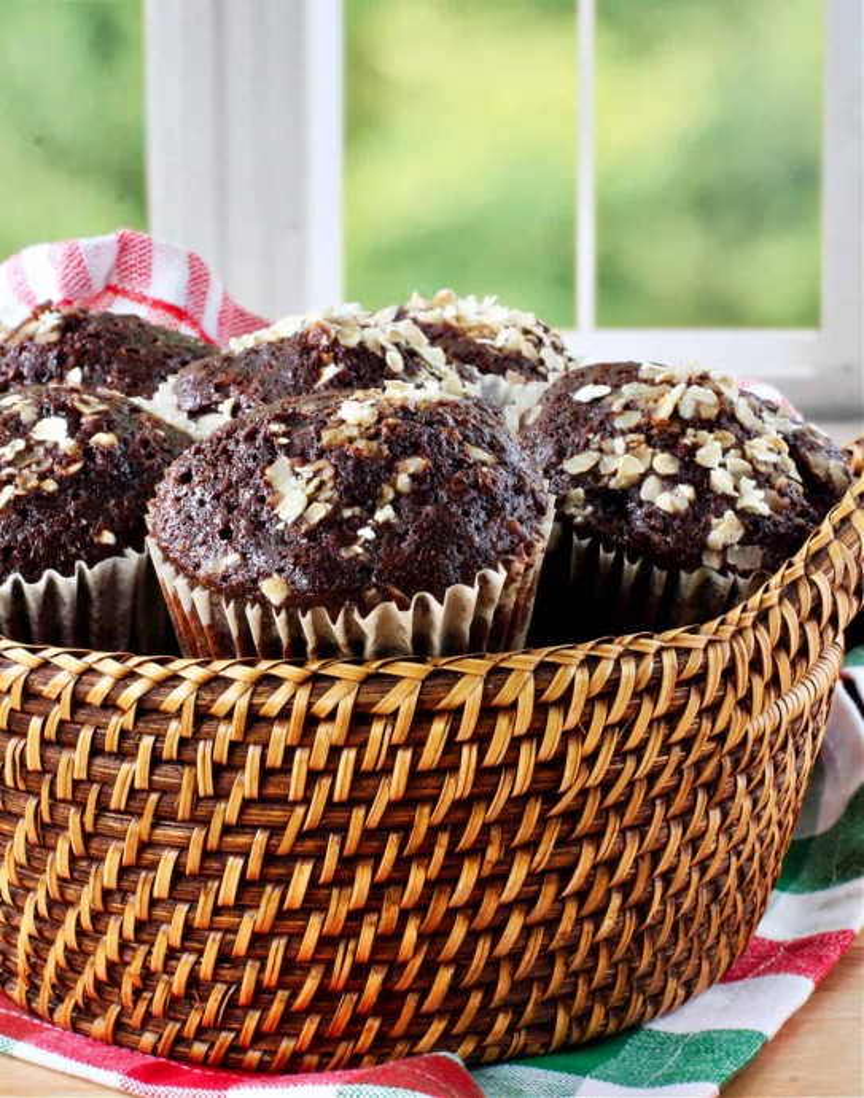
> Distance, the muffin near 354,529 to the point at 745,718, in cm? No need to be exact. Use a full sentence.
A straight line from the muffin near 354,529 to the point at 745,718 would be 8 centimetres long.
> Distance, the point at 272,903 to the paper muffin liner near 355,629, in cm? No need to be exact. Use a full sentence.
A straight line from the point at 272,903 to the paper muffin liner near 355,629 would be 5 centimetres long.
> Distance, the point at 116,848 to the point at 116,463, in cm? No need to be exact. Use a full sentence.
A straight line from the point at 116,848 to the point at 116,463 would be 9 centimetres long.
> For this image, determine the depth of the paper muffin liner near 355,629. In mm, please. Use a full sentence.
The paper muffin liner near 355,629 appears at a camera distance of 397 millimetres.
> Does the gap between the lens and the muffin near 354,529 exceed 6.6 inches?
yes
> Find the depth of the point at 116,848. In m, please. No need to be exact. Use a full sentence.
Seen from the camera, the point at 116,848 lies at a depth of 0.39 metres.
